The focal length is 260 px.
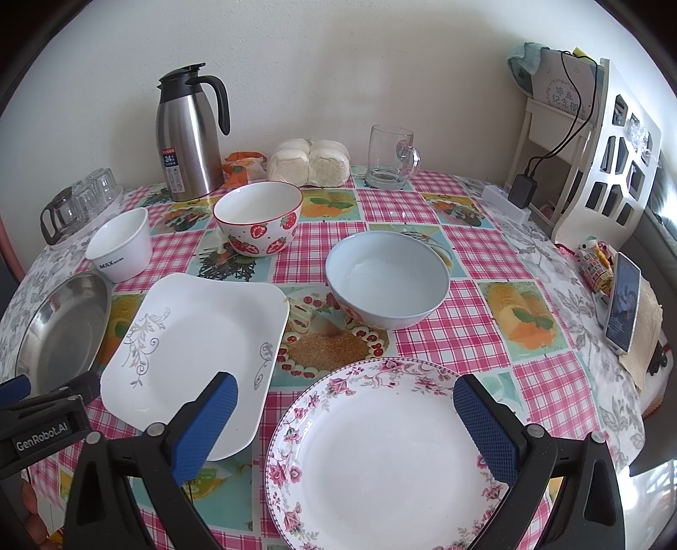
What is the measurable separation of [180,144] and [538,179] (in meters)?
0.905

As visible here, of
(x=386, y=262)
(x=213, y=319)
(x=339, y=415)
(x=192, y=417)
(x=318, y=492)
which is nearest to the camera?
(x=192, y=417)

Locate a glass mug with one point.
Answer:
(389, 155)

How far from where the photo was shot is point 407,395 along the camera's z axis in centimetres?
19.8

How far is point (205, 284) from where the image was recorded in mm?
243

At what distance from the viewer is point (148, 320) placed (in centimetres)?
21.4

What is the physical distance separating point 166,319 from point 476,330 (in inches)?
13.03

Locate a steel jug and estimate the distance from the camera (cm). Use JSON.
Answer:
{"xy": [189, 140], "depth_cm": 34.5}

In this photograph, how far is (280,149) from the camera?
0.414 metres

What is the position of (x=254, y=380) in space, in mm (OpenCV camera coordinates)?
(-71, 66, 192)

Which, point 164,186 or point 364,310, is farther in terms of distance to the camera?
point 164,186

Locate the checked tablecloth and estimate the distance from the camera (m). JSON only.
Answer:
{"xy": [423, 346], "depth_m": 0.239}

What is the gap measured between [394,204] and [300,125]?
0.307 m

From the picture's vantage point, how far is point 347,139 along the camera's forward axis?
525mm

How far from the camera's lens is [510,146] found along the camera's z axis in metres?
0.518

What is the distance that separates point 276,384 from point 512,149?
0.787 metres

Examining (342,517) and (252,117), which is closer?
(342,517)

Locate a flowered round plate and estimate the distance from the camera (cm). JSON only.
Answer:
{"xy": [380, 457], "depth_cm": 16.6}

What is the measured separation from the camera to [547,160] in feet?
1.663

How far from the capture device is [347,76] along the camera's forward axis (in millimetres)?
411

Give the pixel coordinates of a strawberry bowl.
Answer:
[257,220]

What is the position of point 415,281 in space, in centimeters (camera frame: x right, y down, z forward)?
(7.3, -1.7, 25.6)

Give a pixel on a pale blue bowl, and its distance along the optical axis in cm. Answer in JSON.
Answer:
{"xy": [388, 278], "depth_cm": 26.2}
